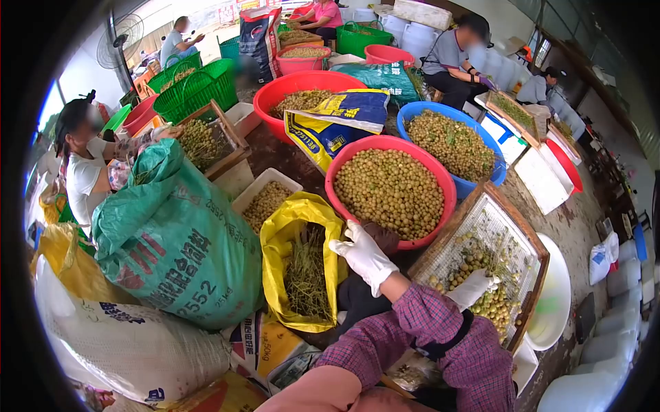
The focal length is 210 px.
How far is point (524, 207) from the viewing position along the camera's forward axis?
792mm

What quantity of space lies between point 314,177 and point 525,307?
0.971m

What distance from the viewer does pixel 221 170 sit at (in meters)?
0.580

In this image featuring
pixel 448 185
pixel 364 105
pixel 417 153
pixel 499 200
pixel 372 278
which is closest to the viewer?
pixel 372 278

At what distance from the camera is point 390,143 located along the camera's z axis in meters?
0.773

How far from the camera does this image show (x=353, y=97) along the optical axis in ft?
3.044

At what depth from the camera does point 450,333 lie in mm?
235

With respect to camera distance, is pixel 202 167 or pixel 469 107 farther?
pixel 469 107

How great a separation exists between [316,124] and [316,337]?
2.750ft

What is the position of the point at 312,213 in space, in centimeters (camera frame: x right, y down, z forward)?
(-11.1, -1.2, 62.7)

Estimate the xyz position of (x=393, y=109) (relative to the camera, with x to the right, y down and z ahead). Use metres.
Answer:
(0.272, -0.665, 1.153)

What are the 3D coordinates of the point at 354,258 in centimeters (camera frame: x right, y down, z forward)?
(0.8, 6.0, 30.5)

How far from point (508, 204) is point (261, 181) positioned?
94.3 centimetres

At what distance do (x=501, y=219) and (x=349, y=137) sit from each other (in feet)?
2.204

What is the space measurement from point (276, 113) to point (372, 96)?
524 millimetres

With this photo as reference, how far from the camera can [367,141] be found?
754 millimetres

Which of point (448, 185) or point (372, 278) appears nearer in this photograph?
point (372, 278)

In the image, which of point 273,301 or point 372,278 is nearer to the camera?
point 372,278

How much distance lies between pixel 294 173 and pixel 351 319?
29.19 inches

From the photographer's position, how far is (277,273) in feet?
1.618

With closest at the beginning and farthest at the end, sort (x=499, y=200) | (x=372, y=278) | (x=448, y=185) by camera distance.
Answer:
(x=372, y=278) → (x=499, y=200) → (x=448, y=185)

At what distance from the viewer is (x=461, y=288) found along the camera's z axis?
0.351m

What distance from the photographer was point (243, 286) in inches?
21.11
